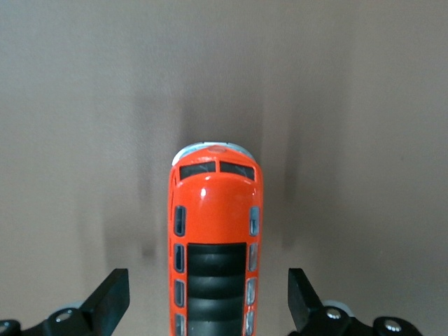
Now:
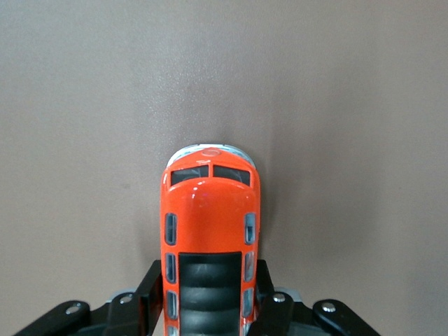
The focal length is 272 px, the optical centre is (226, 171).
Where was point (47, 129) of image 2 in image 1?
out of view
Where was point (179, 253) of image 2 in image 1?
moved
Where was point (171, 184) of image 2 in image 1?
moved
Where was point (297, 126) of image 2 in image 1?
out of view
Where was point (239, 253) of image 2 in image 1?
moved
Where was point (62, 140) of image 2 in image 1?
out of view
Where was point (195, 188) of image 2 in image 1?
moved
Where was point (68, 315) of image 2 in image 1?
on the gripper
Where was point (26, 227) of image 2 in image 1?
out of view
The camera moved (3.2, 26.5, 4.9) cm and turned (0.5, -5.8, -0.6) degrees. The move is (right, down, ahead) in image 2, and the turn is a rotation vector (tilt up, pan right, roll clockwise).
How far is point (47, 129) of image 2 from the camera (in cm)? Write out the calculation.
Match in image 1: out of view, so can't triangulate
Depth ≈ 15.7 cm
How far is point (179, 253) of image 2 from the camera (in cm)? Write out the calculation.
Match in image 1: it moved, so can't triangulate
Depth ≈ 11.7 cm
